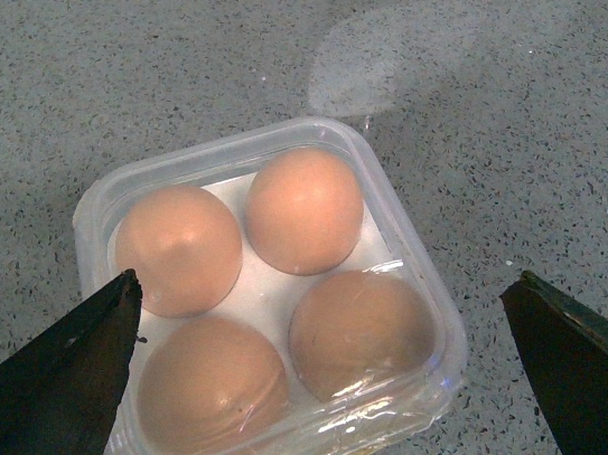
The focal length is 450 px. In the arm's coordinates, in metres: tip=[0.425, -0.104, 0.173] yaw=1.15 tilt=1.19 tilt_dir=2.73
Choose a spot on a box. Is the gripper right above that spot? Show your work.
Box: pixel (366, 420)
Where the gripper would land: (314, 335)
Offset right in the picture ≈ 0.015 m
Offset up in the picture ≈ -0.019 m
Picture right, in the arm's axes = (cos(yaw), sin(yaw)) = (cos(1.15), sin(1.15)) = (0.408, 0.913)
Picture up, in the arm's axes = (-sin(yaw), cos(yaw)) = (-0.913, 0.408)
Move = offset right * picture right + offset up * picture up = 0.015 * (0.408, 0.913) + (-0.019) * (-0.913, 0.408) = (0.023, 0.006) m
New position = tip + move = (0.425, -0.104) + (0.023, 0.006) = (0.448, -0.098) m
Distance to move = sqrt(0.023^2 + 0.006^2) = 0.024 m
Lined up (within 0.02 m)? 0.024 >= 0.02, so no
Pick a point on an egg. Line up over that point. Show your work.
Egg: pixel (179, 236)
Where the gripper would land: (314, 335)
Offset right in the picture ≈ -0.038 m
Offset up in the picture ≈ 0.023 m
Picture right, in the arm's axes = (cos(yaw), sin(yaw)) = (cos(1.15), sin(1.15)) = (0.408, 0.913)
Picture up, in the arm's axes = (-sin(yaw), cos(yaw)) = (-0.913, 0.408)
Move = offset right * picture right + offset up * picture up = -0.038 * (0.408, 0.913) + 0.023 * (-0.913, 0.408) = (-0.037, -0.025) m
New position = tip + move = (0.425, -0.104) + (-0.037, -0.025) = (0.388, -0.129) m
Distance to move = sqrt((-0.037)^2 + (-0.025)^2) = 0.045 m
Lined up to begin with (within 0.02 m)? 0.045 >= 0.02, so no
